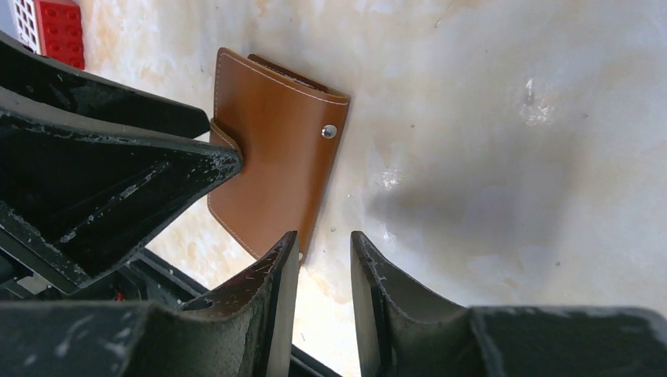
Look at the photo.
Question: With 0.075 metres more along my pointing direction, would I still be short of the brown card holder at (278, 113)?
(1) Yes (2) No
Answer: 2

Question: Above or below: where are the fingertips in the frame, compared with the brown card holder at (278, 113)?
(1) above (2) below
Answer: 2

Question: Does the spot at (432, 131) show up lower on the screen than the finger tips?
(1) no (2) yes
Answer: 1

